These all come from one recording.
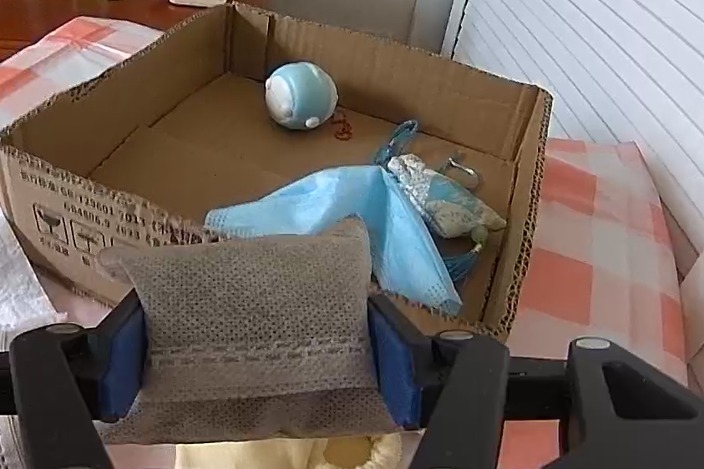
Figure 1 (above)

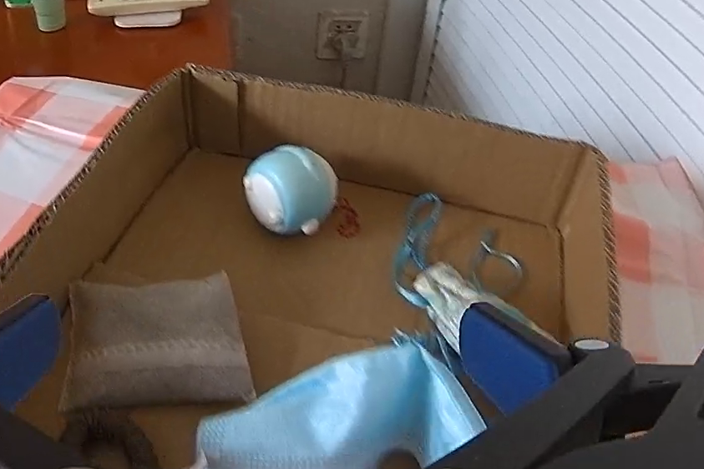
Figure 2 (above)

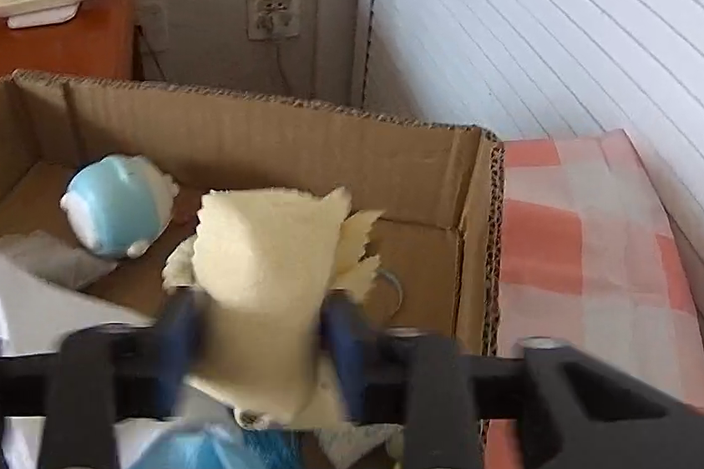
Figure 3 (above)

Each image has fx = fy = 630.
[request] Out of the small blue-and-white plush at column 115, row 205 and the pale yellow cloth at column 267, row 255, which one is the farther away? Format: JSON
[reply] {"value": "small blue-and-white plush"}
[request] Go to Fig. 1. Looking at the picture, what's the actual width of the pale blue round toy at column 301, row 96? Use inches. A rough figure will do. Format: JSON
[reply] {"value_in": 2}
